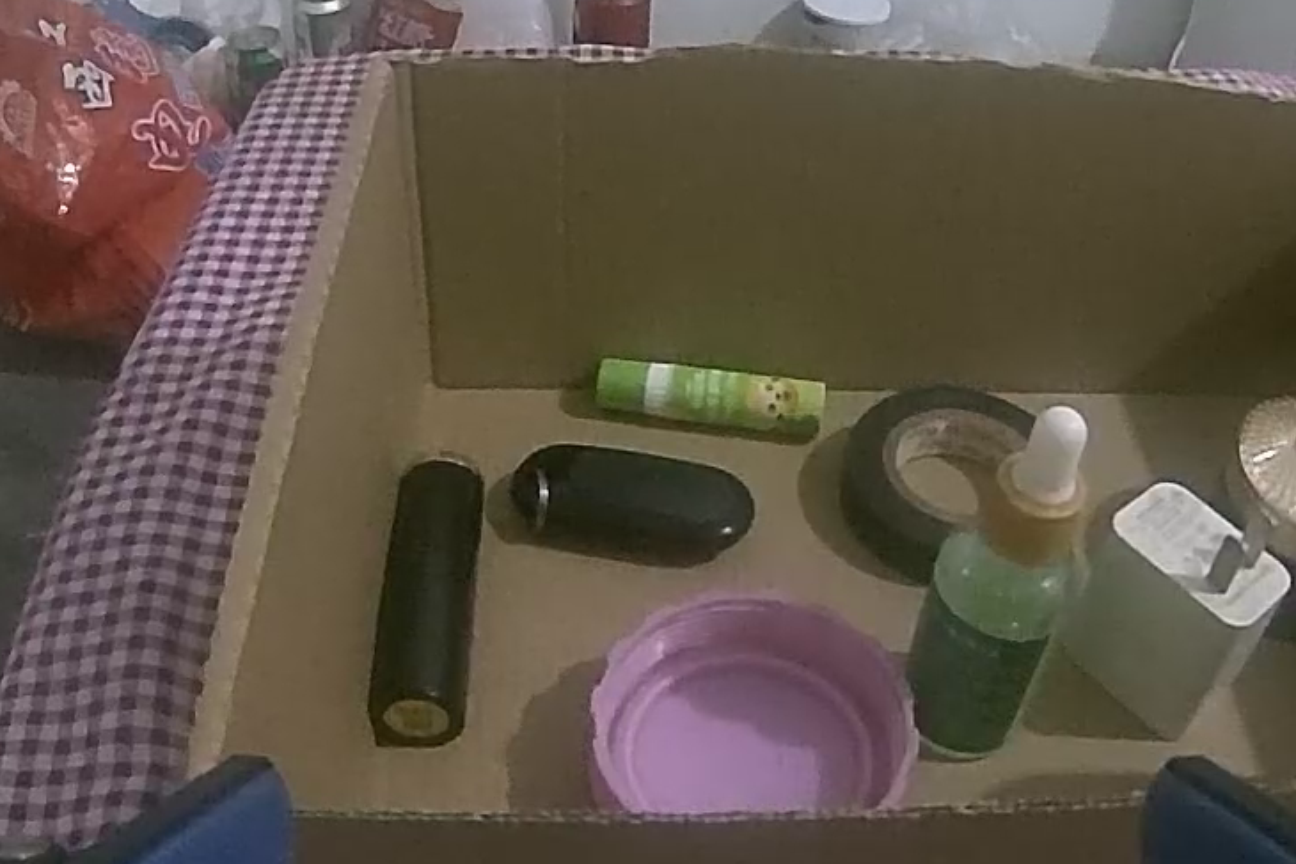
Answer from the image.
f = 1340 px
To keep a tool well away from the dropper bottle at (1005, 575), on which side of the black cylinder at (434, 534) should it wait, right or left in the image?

left

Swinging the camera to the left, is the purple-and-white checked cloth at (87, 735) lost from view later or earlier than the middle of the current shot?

later

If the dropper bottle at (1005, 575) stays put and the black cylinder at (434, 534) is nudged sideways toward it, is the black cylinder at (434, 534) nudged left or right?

right

